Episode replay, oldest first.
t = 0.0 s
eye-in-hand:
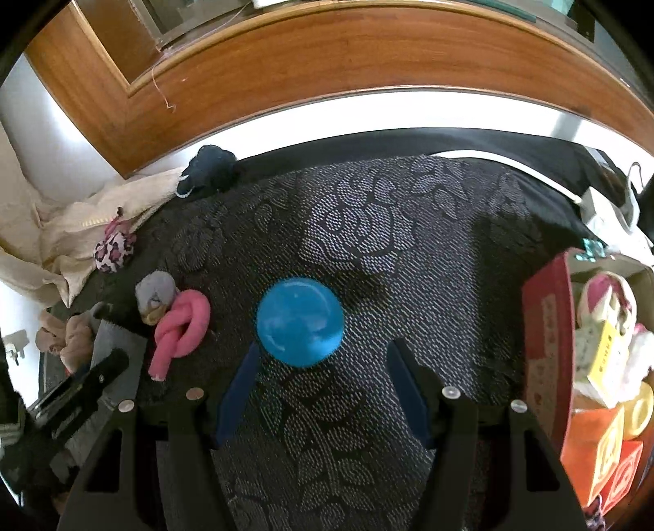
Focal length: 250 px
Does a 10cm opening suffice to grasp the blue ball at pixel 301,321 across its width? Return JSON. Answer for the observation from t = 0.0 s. {"answer": true}
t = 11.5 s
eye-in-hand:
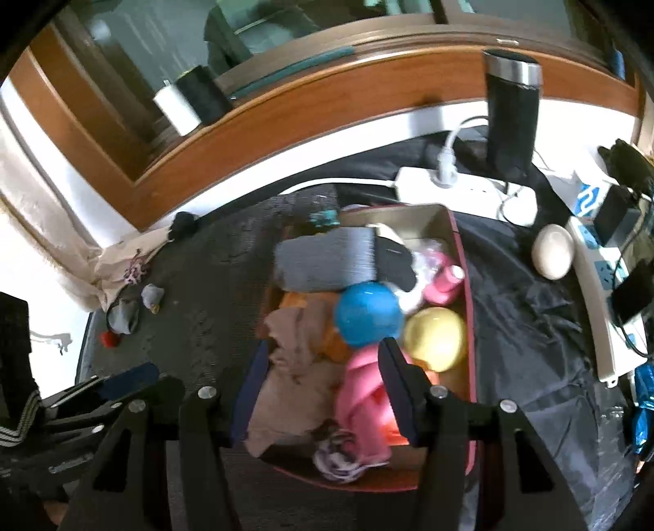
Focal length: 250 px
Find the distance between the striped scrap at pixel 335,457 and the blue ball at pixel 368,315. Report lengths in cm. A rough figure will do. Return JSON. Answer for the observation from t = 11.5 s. {"answer_cm": 10}
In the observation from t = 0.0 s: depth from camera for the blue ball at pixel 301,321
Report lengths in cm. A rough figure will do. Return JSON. {"answer_cm": 13}
